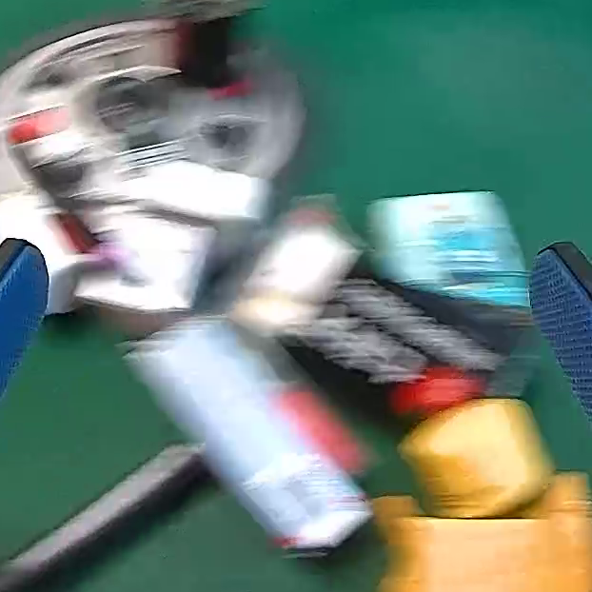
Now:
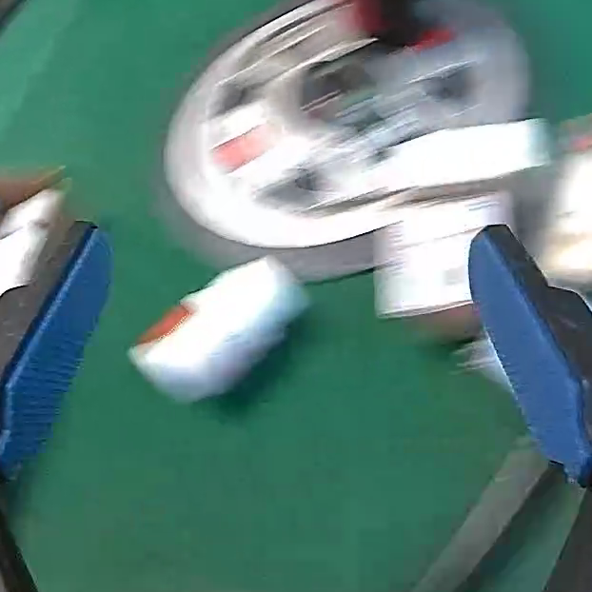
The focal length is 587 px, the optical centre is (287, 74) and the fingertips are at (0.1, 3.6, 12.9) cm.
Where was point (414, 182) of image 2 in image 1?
[149, 197]
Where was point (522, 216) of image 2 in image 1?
[233, 259]
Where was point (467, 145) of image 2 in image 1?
[201, 181]
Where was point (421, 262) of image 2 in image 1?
[131, 266]
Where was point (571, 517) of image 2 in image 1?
[189, 528]
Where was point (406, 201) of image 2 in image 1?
[138, 211]
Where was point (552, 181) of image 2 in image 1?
[269, 240]
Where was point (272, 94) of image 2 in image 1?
[78, 89]
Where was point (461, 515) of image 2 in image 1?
[101, 491]
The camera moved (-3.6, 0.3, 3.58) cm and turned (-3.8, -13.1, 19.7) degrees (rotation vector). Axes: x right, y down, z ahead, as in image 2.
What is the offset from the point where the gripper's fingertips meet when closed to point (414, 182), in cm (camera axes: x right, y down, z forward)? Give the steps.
Match in image 1: (149, 197)
Lens distortion: too large to triangulate
Depth by eye ≈ 21.7 cm
Right of the camera ≈ 4.8 cm
Down from the camera ≈ 4.1 cm
From the fingertips = (right, down, depth) − fingertips = (4.8, 4.1, 21.7) − (0.1, 3.6, 12.9) = (4.7, 0.5, 8.8) cm
Between the fingers? no
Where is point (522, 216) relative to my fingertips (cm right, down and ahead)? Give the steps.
Match in image 1: (233, 259)
Lens distortion: too large to triangulate
Depth by eye ≈ 21.1 cm
Right of the camera ≈ 9.1 cm
Down from the camera ≈ 5.5 cm
From the fingertips = (right, down, depth) − fingertips = (9.1, 5.5, 21.1) − (0.1, 3.6, 12.9) = (9.0, 1.9, 8.2) cm
Between the fingers? no
